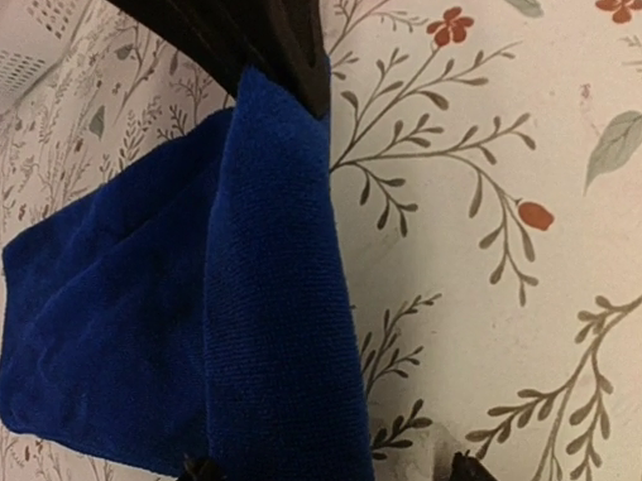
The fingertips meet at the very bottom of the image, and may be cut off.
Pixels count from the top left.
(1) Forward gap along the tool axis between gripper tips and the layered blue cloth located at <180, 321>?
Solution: Approx. 6.7 cm.
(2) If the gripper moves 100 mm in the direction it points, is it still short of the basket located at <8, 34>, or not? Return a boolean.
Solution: True
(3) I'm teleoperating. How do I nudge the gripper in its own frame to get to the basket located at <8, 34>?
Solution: Left by 29.8 cm, up by 15.4 cm and forward by 27.3 cm.
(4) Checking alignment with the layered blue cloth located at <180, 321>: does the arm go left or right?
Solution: Left.
